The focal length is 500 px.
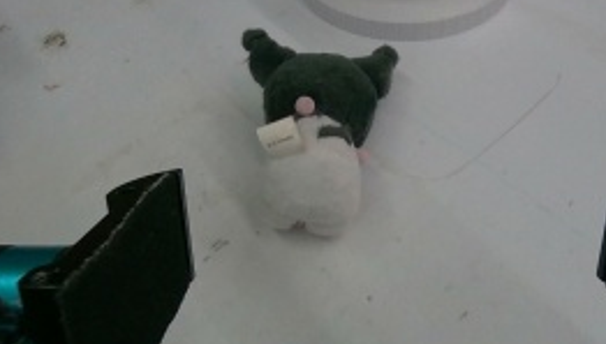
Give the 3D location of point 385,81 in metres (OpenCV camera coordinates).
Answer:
(0.048, -0.052, 0.289)

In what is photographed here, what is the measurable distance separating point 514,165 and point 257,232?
14.7 centimetres

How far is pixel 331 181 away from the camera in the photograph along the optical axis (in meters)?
0.228

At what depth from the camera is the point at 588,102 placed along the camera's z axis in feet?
0.973

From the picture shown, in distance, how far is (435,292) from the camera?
23.6cm

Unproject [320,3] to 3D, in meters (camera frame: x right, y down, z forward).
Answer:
(0.013, -0.124, 0.369)

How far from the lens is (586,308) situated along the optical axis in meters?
0.221

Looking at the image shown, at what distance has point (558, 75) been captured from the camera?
31.3cm

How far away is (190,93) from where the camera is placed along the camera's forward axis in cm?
33.9

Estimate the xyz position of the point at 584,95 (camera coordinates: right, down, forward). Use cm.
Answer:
(17.6, -4.8, 30.1)

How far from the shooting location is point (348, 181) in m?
0.231

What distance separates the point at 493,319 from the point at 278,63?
0.568 feet

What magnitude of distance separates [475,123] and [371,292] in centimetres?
12.6

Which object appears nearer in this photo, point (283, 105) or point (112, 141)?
point (283, 105)

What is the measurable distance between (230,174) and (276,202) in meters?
0.064

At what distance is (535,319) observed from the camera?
0.727 feet

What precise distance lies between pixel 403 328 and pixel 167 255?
164 millimetres

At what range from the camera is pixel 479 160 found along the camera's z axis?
0.280m

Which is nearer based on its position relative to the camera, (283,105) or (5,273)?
(5,273)

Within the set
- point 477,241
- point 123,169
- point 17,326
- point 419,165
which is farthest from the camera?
point 123,169

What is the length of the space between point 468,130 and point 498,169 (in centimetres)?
3.3

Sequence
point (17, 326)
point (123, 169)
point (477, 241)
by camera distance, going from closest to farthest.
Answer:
point (17, 326) → point (477, 241) → point (123, 169)

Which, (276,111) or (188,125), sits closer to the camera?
(276,111)
